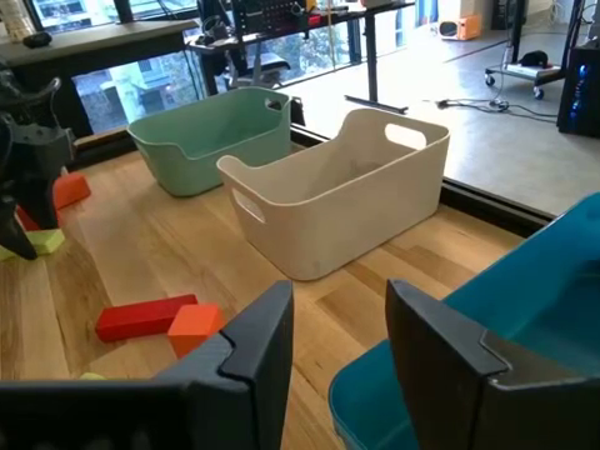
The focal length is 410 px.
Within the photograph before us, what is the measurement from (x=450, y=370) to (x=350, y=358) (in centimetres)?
22.2

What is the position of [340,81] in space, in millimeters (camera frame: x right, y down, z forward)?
(406, -1420, 4011)

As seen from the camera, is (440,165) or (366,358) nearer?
(366,358)

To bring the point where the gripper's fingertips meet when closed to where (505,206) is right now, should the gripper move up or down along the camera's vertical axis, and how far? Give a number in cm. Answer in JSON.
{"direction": "up", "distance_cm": 3.6}

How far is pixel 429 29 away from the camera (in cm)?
498.5

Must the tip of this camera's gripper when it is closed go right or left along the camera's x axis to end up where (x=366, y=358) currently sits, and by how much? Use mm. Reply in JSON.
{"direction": "right", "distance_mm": 20}

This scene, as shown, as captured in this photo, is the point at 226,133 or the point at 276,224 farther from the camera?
the point at 226,133

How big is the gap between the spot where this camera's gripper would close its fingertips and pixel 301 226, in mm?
203

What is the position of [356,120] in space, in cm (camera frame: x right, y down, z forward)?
(6.6, -12.0, 46.3)

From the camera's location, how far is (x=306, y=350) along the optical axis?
0.288 meters

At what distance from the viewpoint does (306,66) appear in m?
3.872

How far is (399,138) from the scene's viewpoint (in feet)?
1.424

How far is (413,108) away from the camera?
3.184 meters

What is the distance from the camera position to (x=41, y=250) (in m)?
0.444

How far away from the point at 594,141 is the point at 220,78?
8.373 ft

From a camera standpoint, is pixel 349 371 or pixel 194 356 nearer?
pixel 194 356

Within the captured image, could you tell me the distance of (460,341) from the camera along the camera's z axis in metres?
0.069

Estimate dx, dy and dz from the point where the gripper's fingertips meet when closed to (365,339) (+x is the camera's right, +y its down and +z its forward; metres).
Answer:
(0.035, 0.063, 0.181)

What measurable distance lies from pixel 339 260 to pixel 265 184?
5.14 inches

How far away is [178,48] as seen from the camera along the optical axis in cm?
109.2

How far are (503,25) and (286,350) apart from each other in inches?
241.96

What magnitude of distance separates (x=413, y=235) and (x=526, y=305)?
0.419 feet

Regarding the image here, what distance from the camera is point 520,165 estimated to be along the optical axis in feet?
7.228

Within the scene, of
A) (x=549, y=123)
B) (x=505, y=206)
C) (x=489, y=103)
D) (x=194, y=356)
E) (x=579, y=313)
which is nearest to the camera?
(x=194, y=356)

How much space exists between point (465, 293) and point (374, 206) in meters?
0.136

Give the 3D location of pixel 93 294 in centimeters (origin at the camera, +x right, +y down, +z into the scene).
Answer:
(-19.3, 6.5, 37.8)

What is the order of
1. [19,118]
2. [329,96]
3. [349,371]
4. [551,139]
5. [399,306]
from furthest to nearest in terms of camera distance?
[329,96] → [551,139] → [19,118] → [349,371] → [399,306]
